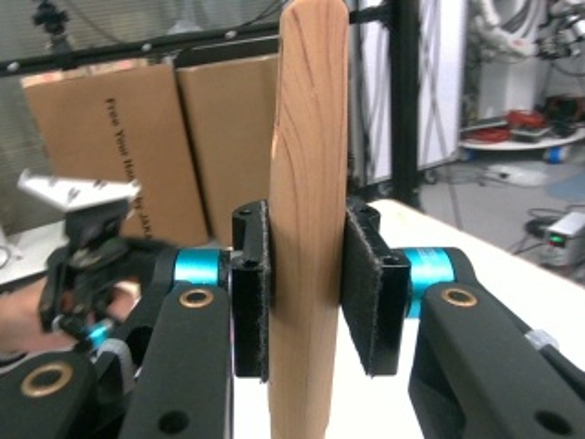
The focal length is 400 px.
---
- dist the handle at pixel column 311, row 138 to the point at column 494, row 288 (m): 0.51
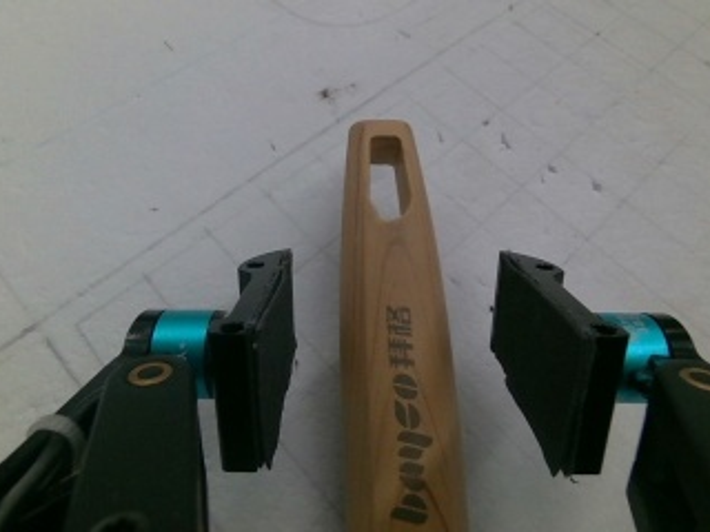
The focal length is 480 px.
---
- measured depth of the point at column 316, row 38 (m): 0.17
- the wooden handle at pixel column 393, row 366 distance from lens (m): 0.09
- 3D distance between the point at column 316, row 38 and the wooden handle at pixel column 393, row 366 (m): 0.13
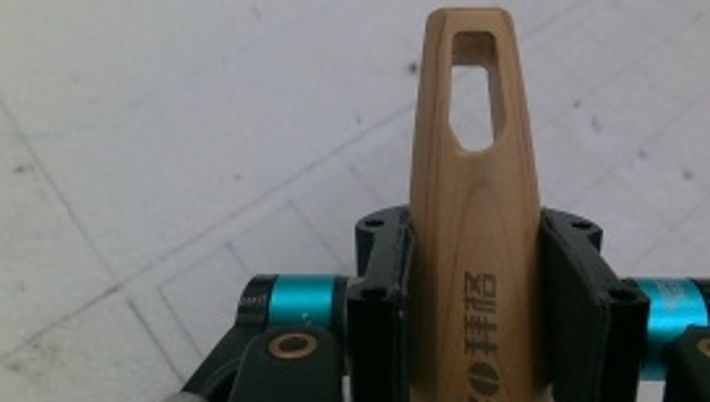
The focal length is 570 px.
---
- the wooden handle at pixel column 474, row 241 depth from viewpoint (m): 0.08
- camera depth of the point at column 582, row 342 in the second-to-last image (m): 0.07
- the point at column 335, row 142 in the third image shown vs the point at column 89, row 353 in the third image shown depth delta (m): 0.03
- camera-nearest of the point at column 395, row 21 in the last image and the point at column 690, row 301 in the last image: point at column 690, row 301 in the last image
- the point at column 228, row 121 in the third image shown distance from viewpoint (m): 0.17
